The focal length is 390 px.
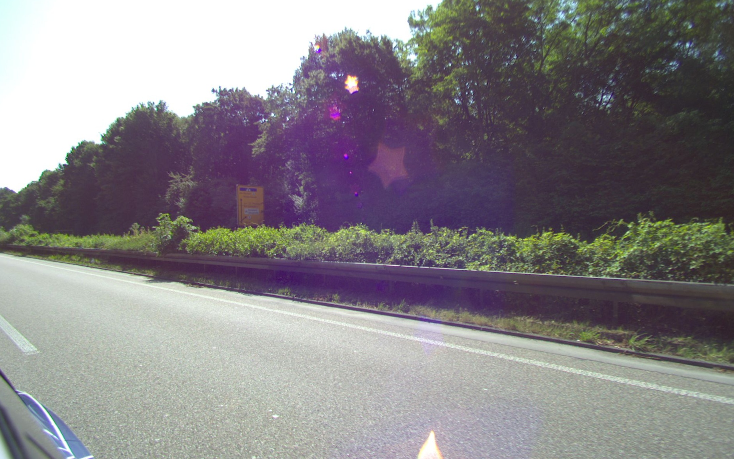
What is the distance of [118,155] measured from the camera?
63.7m

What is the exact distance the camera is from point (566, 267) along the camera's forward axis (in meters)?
6.14

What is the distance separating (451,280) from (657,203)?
17.3 meters

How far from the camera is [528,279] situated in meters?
5.94

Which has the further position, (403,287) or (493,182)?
(493,182)

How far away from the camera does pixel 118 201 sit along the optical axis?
60.5 m

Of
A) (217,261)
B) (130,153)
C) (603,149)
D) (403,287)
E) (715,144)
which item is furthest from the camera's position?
(130,153)

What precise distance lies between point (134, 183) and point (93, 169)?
21782mm

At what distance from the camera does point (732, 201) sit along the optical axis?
1673 cm

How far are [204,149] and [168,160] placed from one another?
48.2ft

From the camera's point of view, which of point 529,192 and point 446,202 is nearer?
point 529,192

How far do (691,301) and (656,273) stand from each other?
568 millimetres

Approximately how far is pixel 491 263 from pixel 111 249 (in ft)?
60.4

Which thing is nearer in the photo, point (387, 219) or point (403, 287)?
point (403, 287)

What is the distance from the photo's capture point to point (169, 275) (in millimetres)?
13516

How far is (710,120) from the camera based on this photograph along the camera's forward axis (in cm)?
2042

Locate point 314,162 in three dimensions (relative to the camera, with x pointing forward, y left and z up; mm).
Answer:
(34197, 4586, 5671)

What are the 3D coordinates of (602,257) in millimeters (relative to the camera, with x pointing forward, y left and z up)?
(6195, -3707, -431)

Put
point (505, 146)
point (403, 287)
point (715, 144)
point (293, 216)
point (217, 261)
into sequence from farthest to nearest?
point (293, 216)
point (505, 146)
point (715, 144)
point (217, 261)
point (403, 287)

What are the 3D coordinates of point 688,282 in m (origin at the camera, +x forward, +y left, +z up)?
(4.74, -3.87, -0.62)

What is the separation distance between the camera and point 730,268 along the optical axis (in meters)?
4.72

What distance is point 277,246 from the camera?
10.8 m

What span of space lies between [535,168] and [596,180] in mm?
3398
